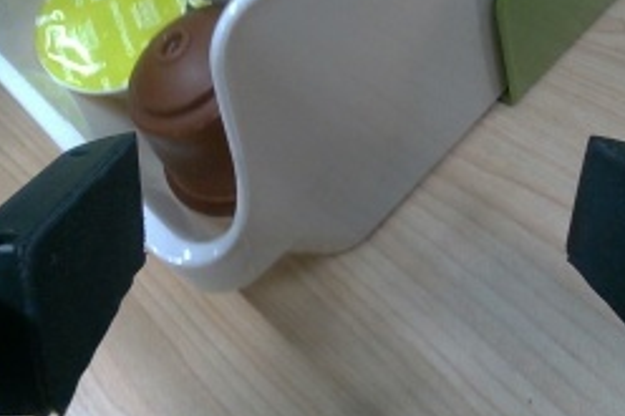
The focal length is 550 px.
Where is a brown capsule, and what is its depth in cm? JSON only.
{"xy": [185, 104], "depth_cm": 11.6}
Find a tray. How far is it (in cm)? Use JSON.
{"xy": [361, 76], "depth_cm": 11.9}
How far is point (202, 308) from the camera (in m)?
0.172
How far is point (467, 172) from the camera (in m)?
0.192
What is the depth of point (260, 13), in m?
0.084
